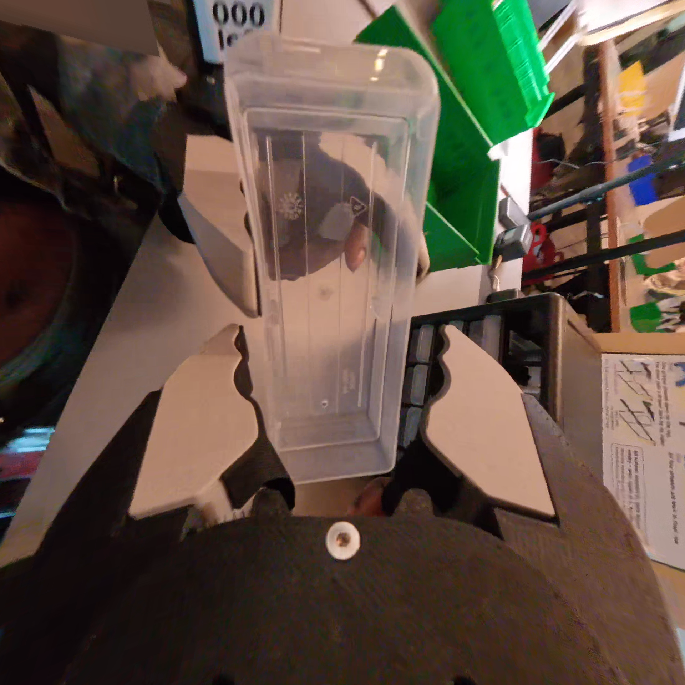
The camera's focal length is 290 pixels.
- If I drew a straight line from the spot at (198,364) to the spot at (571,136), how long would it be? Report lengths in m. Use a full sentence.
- The distance of the spot at (198,364) from the spot at (571,136) is about 3.602 m.
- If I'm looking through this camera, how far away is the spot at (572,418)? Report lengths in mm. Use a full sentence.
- From the lens, the spot at (572,418) is about 280 mm away.
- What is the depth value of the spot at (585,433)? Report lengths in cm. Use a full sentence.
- The range from the camera to the spot at (585,433) is 30.3 cm.
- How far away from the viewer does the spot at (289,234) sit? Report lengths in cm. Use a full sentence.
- The spot at (289,234) appears at a camera distance of 9.7 cm.
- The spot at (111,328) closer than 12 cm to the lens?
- No.
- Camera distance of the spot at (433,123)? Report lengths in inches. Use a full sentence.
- The spot at (433,123) appears at a camera distance of 3.2 in.
